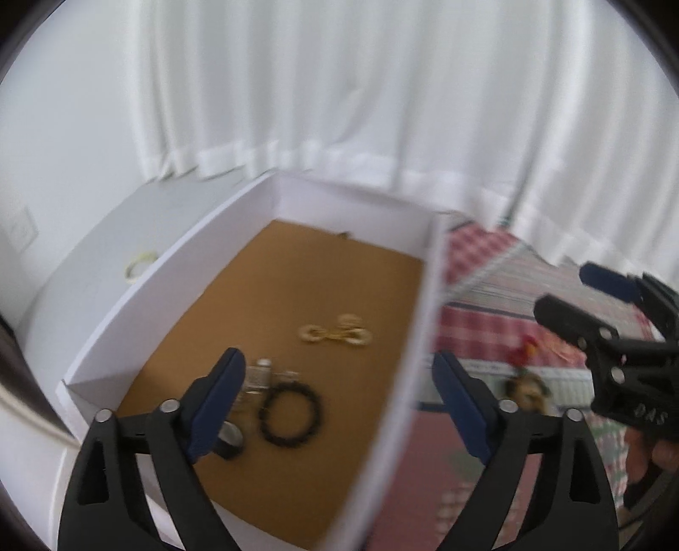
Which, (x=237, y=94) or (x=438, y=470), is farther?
(x=237, y=94)

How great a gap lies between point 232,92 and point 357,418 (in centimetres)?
71.0

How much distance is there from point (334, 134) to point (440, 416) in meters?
0.55

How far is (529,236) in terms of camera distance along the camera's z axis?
0.49 m

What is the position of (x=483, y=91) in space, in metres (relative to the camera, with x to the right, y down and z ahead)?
(0.286, -0.370, 0.350)

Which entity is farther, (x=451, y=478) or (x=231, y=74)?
(x=231, y=74)

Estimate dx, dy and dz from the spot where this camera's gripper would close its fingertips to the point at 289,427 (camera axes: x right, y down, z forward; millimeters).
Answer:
(-50, 120, 112)

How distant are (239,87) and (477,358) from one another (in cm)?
71.1

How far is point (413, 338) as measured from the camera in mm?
218

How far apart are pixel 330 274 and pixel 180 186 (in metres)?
0.56

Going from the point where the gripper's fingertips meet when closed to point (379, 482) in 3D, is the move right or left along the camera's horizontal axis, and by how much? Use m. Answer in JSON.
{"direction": "right", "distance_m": 0.028}

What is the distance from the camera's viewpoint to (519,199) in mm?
489

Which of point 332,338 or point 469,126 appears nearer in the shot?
point 332,338

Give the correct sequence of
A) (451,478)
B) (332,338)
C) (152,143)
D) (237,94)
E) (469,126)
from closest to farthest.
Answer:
(451,478) → (332,338) → (469,126) → (237,94) → (152,143)

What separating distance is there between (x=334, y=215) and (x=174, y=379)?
35.7 centimetres

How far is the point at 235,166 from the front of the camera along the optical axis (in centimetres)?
66.6

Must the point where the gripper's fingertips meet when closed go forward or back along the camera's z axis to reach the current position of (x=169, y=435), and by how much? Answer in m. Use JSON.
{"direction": "back", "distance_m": 0.077}

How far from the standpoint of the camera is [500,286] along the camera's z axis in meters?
0.41

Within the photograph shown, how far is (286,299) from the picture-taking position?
360 mm

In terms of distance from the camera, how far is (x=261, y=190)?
0.41m

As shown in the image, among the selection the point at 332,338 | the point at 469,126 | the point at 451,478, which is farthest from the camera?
the point at 469,126

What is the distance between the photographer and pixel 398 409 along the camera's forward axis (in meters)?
0.17

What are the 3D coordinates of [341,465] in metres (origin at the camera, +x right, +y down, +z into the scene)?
(0.004, 0.188, 0.217)

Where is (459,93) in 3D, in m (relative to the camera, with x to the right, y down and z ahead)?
(0.236, -0.361, 0.368)

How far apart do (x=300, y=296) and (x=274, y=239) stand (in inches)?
5.40

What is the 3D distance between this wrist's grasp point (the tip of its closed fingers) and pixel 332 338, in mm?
194

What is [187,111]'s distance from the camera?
51.6 cm
